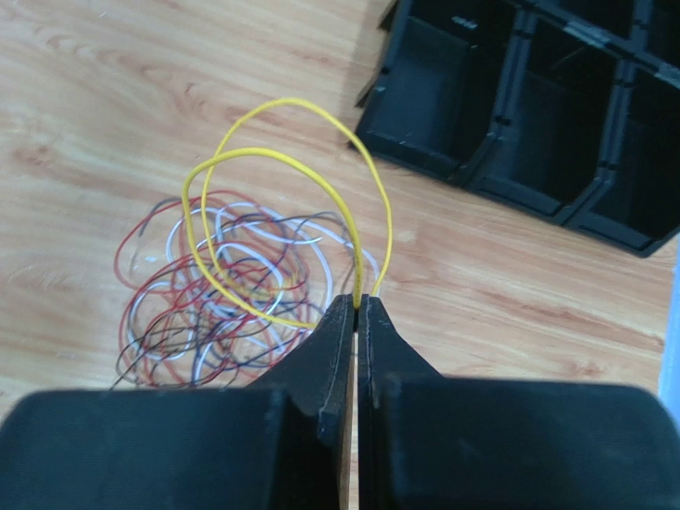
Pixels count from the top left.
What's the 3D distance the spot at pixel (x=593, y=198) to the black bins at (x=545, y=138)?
4.0 inches
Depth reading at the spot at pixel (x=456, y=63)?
19.1 inches
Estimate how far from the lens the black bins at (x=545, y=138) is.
20.0 inches
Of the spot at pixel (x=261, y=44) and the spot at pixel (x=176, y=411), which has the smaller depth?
The spot at pixel (x=176, y=411)
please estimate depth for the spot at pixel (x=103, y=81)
15.8 inches
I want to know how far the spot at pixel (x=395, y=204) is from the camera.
18.2 inches
